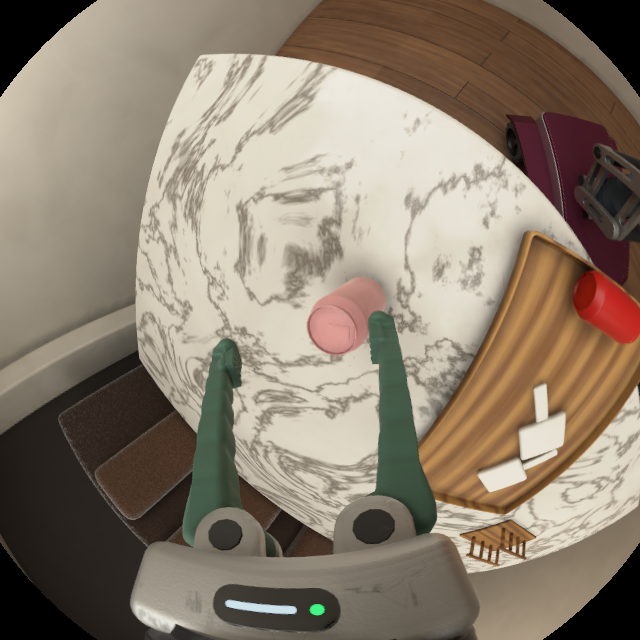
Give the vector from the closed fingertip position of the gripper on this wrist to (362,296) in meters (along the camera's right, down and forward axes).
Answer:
(0.056, -0.038, 0.063)

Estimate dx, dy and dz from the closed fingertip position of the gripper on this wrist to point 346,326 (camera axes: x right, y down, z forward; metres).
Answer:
(0.037, -0.009, 0.040)

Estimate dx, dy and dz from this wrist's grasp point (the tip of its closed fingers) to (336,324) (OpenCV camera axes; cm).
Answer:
(2.8, -1.0, 4.5)

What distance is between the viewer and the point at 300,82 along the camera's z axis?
227 millimetres

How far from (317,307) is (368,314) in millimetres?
50

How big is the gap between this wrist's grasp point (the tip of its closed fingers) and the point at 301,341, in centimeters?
22.8

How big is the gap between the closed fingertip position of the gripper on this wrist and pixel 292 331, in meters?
0.230

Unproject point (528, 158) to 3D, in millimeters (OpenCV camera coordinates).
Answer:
(687, -532, 418)

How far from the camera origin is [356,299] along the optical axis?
223 millimetres

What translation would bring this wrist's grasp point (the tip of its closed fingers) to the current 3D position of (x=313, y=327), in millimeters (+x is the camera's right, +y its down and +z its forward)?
(6, -7, 58)

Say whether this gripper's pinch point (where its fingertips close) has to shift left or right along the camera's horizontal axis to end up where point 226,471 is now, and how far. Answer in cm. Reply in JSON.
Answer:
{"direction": "left", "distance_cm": 1.8}

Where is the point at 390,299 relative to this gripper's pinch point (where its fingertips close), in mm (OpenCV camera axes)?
(107, -42, 131)

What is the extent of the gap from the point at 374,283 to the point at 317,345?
111 mm

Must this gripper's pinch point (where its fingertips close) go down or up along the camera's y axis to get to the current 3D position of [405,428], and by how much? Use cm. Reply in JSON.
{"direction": "down", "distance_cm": 2.0}

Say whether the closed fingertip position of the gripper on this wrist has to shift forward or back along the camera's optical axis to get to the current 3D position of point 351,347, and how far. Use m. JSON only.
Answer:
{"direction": "forward", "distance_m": 0.043}

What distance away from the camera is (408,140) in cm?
21.4

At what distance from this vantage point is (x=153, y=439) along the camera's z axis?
77.4 cm

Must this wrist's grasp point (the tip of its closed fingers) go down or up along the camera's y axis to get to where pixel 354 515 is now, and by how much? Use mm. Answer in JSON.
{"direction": "down", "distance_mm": 30}

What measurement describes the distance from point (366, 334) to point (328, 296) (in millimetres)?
52

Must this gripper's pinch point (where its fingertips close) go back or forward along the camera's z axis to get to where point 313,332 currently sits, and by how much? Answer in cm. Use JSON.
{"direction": "forward", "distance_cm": 6.0}
